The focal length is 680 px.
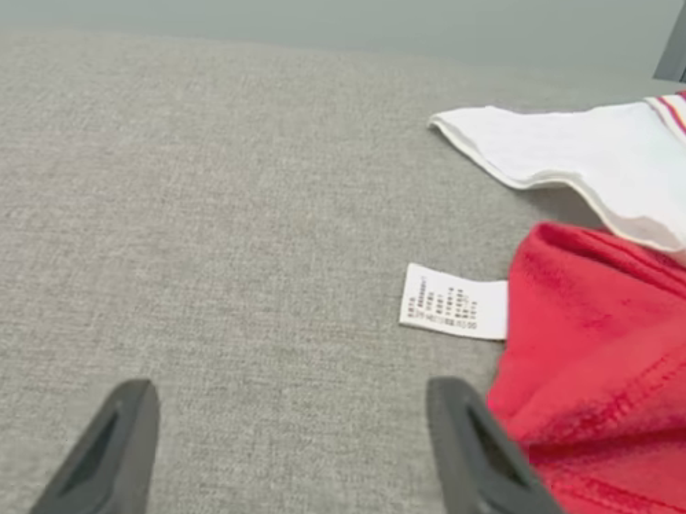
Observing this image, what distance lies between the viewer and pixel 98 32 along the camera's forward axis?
1.318 ft

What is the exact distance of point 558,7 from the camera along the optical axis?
25.77 inches

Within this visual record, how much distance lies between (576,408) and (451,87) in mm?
231

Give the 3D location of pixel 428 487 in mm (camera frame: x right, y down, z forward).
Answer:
(20, 54, 158)

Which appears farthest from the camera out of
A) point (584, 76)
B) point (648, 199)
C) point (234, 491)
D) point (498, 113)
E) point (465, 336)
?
point (584, 76)

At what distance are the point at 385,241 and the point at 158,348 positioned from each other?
8.5 centimetres

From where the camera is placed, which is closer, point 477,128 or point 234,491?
point 234,491

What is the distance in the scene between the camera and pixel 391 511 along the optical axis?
0.498 feet

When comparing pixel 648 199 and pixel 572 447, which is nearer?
pixel 572 447

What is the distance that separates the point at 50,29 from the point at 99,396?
0.308m

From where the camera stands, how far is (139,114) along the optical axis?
0.295 metres

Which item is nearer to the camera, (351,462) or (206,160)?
(351,462)

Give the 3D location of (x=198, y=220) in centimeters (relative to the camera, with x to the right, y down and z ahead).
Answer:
(-4.9, -1.2, 23.0)

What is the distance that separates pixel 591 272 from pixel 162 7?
558 mm

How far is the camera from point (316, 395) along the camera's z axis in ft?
0.574

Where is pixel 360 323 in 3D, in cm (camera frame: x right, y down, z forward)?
(0.5, 2.0, 19.7)

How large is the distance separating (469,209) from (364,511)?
129mm

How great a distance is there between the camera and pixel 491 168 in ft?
0.894

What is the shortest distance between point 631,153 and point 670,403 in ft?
0.456

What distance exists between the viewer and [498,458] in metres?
0.086

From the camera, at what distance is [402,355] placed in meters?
0.188

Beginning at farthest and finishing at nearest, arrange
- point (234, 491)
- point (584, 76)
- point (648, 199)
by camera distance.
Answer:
point (584, 76), point (648, 199), point (234, 491)

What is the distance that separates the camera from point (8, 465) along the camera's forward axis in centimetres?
15.2
